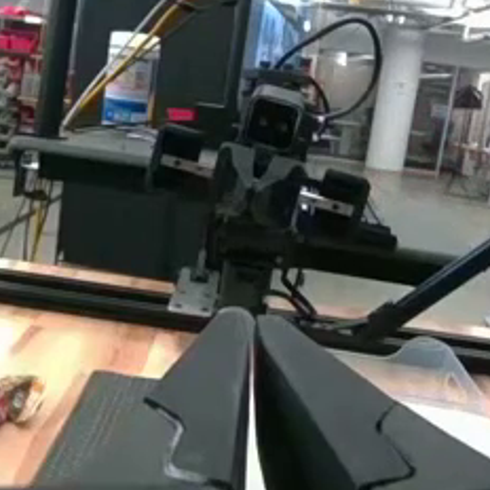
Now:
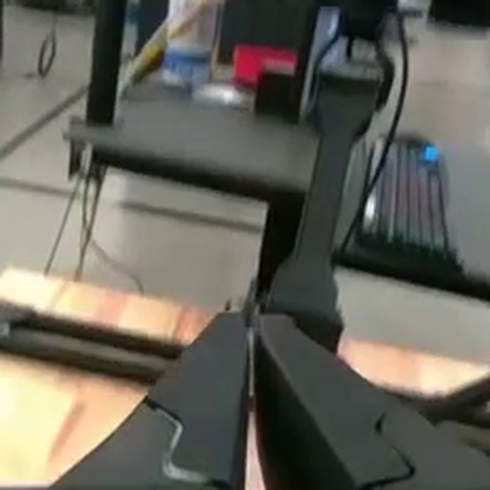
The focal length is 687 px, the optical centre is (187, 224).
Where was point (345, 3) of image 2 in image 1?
moved
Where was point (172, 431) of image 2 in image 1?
on the gripper
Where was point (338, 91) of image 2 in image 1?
moved
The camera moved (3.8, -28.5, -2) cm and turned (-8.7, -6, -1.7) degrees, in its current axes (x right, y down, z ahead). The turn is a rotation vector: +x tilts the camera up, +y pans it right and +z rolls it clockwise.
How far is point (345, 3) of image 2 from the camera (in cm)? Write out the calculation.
Match in image 1: it moved, so can't triangulate
Depth ≈ 38.8 cm
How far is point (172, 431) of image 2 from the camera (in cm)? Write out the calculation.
Match in image 1: it moves with the camera, so can't triangulate
Depth ≈ 6.8 cm
